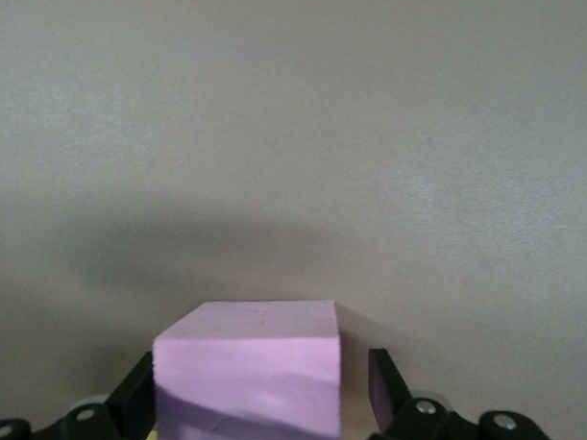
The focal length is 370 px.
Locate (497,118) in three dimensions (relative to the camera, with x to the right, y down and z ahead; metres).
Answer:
(0.095, -0.047, 0.172)

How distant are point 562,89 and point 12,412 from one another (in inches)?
12.39

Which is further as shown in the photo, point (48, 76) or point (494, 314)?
point (48, 76)

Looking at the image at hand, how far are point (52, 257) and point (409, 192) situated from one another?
184mm

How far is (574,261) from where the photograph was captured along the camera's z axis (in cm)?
16.8

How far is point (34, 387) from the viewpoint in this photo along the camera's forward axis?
0.626ft

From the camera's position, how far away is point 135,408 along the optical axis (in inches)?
4.75

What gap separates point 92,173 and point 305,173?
0.109m

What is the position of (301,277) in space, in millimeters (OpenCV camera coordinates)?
(4, 28, 180)

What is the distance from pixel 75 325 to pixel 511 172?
22.8 centimetres

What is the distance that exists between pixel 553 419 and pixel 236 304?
0.156m

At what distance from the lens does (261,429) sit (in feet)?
0.404

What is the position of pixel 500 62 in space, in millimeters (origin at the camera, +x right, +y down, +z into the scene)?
(96, -73, 172)

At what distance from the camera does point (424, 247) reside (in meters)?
0.174

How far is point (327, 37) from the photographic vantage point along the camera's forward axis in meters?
0.179

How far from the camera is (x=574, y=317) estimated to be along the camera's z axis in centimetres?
16.8

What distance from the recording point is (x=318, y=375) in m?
0.122

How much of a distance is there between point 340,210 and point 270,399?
0.294ft

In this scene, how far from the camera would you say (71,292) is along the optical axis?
0.623 feet
